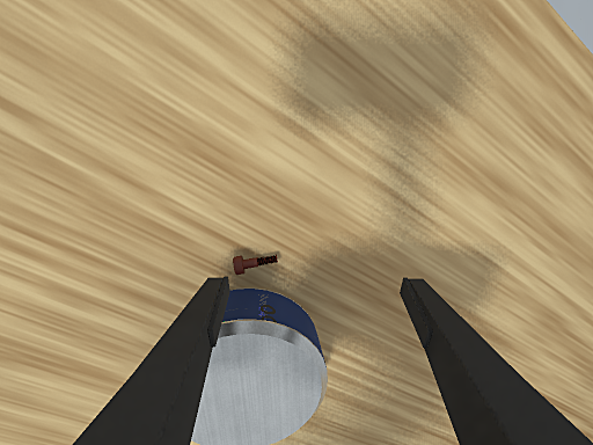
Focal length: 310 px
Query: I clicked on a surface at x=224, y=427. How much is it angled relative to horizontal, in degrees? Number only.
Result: 0
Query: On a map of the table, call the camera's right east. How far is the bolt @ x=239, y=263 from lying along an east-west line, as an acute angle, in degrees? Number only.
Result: 7
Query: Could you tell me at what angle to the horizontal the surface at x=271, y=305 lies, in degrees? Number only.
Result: 90
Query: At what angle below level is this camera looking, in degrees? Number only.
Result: 68
